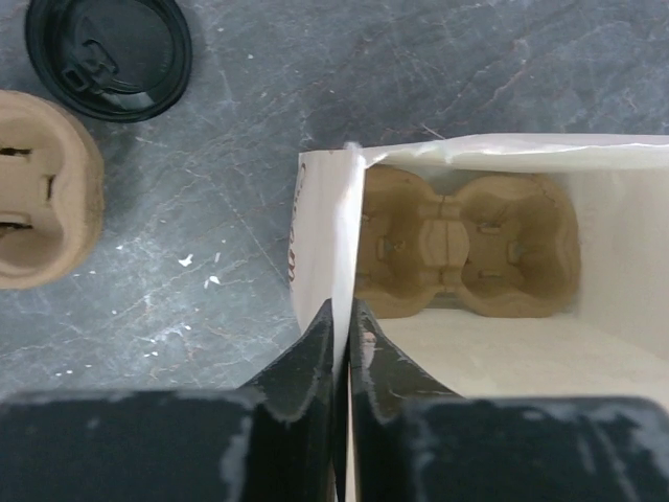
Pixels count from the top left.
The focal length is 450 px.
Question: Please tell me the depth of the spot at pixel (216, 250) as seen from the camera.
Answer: 0.343 metres

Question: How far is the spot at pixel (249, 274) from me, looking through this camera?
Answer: 0.351 metres

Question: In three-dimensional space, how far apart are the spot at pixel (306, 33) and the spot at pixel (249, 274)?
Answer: 0.183 metres

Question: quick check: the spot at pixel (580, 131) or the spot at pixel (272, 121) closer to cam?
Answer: the spot at pixel (272, 121)

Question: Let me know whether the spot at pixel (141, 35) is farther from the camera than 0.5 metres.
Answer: no

